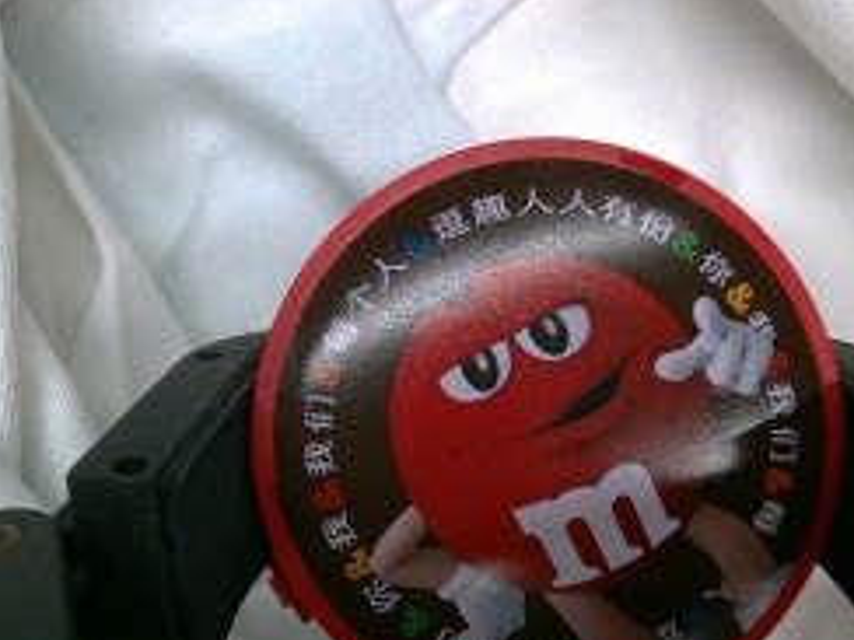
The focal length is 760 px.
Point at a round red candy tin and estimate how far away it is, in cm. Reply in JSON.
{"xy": [547, 445], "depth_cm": 8.3}
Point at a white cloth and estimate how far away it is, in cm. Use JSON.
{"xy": [64, 148], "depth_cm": 15.1}
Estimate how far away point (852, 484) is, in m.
0.09
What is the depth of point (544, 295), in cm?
8.2
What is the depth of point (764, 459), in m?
0.09
